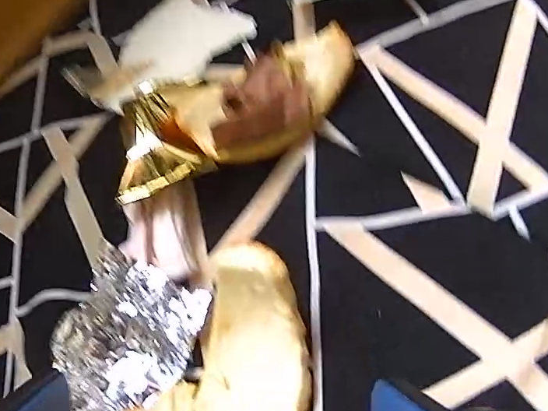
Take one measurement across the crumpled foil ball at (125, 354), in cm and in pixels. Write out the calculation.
True size ~ 4.8 cm
Endpoints: (60, 319), (176, 382)
Size in the image = sqrt((176 - 60)**2 + (382 - 319)**2) = 132 px
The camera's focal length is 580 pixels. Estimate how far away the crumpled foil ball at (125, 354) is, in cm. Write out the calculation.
Distance from the camera = focal length * true size / size in the image = 580 * 4.8 / 132 = 21.1 cm
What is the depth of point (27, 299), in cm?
23.6
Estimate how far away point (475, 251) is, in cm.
18.0
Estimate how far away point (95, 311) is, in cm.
20.6
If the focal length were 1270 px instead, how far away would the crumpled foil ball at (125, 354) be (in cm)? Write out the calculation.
Distance from the camera = focal length * true size / size in the image = 1270 * 4.8 / 132 = 46.2 cm
